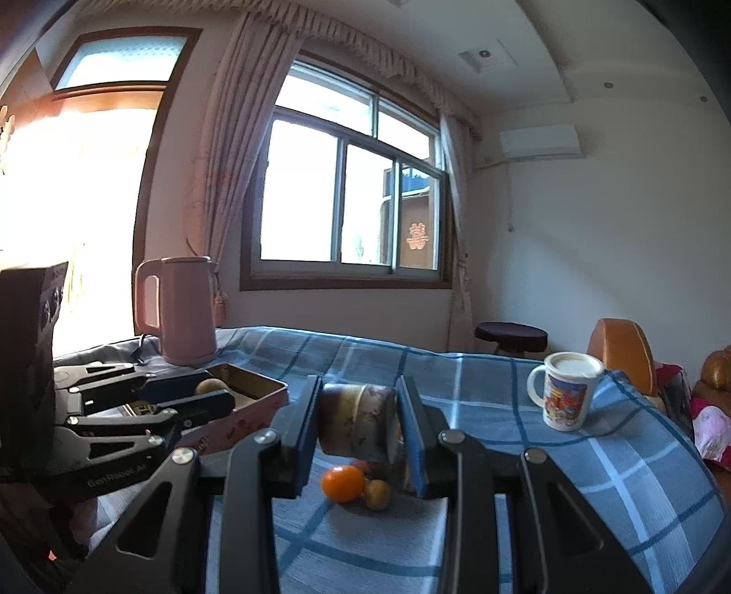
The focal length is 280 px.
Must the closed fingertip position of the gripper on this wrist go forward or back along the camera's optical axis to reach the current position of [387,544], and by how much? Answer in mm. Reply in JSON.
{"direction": "forward", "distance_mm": 33}

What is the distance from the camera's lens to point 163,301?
495mm

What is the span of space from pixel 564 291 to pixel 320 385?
8.385 ft

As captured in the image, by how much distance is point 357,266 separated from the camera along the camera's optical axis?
1.847m

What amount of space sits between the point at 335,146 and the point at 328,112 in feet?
0.964

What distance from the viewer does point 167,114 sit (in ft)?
2.746

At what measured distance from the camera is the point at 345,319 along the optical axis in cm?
175.8

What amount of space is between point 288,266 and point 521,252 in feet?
6.707

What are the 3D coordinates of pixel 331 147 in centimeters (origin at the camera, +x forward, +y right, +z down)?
(160.7, -17.0, -108.7)

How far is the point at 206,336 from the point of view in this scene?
0.550 m

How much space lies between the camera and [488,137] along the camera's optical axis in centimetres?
225.4

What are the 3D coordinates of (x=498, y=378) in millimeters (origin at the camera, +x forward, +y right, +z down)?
(433, 247, 114)

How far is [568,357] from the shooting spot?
347 millimetres

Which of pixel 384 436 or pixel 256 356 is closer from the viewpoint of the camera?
pixel 384 436

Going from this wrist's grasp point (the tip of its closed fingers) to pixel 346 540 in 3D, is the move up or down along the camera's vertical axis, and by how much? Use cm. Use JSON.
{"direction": "down", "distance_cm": 14.3}

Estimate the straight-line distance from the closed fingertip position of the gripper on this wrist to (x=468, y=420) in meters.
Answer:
0.304

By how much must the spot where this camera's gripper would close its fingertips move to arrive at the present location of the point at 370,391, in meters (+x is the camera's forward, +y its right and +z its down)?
(-0.020, 0.004, -0.005)

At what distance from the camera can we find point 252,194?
1.258 meters

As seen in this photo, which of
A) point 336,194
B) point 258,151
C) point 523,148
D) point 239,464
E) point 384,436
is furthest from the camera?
point 523,148

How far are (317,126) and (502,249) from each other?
6.390 feet

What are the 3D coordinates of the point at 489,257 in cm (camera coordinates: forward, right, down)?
(248.0, 129.0, -53.3)

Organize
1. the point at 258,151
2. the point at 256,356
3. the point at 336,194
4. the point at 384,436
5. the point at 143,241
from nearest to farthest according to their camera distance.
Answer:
the point at 384,436, the point at 256,356, the point at 143,241, the point at 258,151, the point at 336,194

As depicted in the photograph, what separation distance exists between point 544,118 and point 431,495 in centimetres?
310.1

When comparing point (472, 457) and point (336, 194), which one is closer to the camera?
point (472, 457)

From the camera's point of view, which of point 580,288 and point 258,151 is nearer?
point 258,151

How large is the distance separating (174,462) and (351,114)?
222.0 cm

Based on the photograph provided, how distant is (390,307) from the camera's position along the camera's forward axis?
201.3cm
